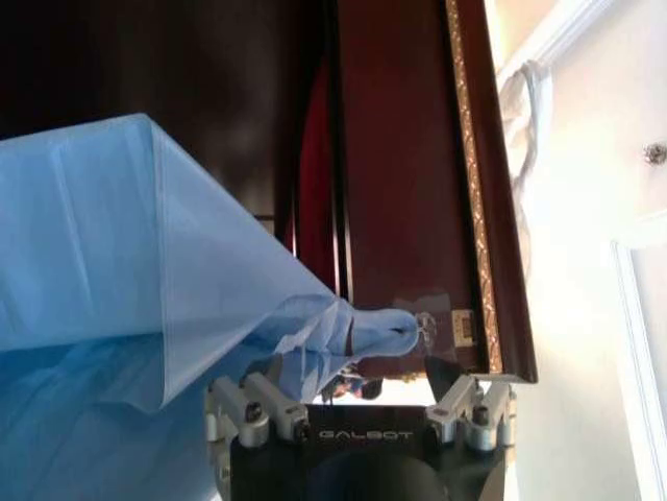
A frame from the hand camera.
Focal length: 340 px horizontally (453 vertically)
The point at (136,319) and the point at (345,433): which is further from the camera?
Answer:
point at (136,319)
How far does the point at (345,433) sit from the bag located at (156,262)? Answer in meters.
Answer:
0.161
Give me the depth of the bag located at (156,262). Answer in meters.
Answer:
0.225
